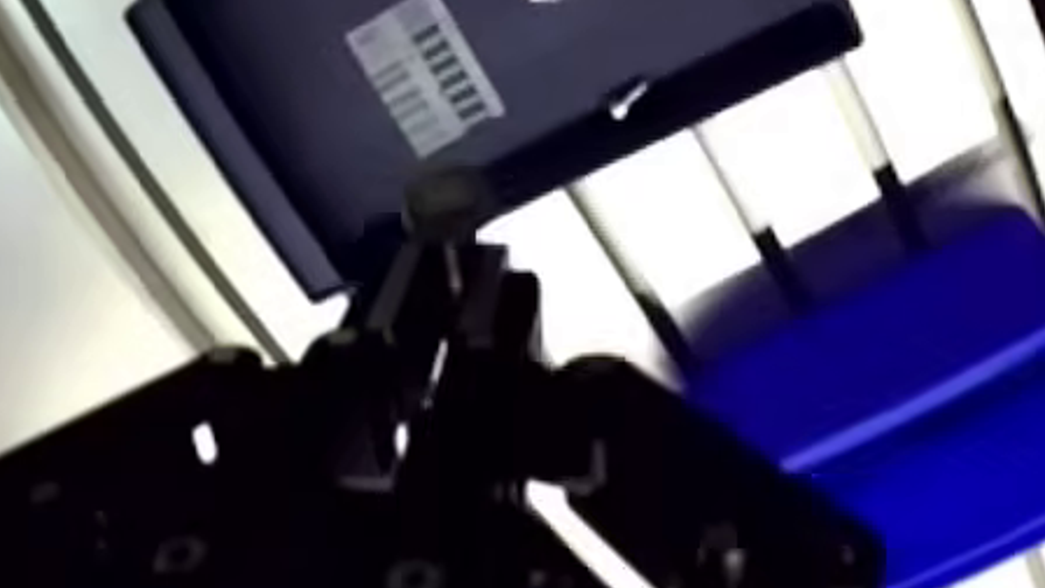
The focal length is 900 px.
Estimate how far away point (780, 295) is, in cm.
33.5
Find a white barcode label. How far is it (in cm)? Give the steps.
Pixel: (409, 47)
Opposite edges: (389, 11), (461, 136)
Apparent size = √((461 − 389)² + (136 − 11)²) = 144 px
Real size ≈ 5.0 cm
Distance = focal length × real size ÷ apparent size = 900 × 5.0 ÷ 144 = 31.2 cm
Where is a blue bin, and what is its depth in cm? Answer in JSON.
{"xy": [938, 444], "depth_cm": 34.8}
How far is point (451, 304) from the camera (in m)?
0.163
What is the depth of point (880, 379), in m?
0.279
